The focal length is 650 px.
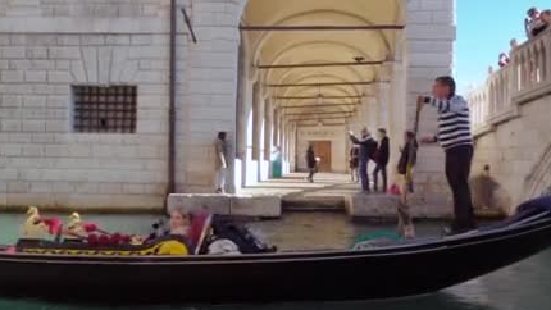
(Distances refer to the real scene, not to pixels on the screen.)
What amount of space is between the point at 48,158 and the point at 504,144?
7.13 meters

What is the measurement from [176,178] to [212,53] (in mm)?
2079

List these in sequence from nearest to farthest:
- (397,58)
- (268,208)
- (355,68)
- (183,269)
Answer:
(183,269) < (268,208) < (397,58) < (355,68)

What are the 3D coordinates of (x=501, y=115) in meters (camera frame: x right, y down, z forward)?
(3.37, -0.58, 9.76)

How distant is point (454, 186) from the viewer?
486 centimetres

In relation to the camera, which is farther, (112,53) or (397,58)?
(397,58)

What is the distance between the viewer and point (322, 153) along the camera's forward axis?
32.2m

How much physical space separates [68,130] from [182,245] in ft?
20.9

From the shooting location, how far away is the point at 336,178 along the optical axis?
2024cm

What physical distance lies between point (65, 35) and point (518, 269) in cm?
759

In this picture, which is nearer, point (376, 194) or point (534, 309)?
point (534, 309)

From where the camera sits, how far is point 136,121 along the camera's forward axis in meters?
10.4

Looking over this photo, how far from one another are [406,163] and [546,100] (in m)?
3.45

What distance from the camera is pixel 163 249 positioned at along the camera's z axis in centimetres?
463

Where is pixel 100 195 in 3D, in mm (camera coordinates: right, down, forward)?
(-2818, 650, 10311)

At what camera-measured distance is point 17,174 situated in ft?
33.9

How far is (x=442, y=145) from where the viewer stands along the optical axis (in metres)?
4.90

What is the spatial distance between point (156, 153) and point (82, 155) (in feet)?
3.98

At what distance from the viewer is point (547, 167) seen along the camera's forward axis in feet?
27.6

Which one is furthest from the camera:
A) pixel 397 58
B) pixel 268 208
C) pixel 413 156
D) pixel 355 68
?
pixel 355 68

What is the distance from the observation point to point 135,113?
1045cm

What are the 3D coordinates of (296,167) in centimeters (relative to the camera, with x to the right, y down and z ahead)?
(105, 61, 3218)

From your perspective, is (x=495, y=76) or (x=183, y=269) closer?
(x=183, y=269)
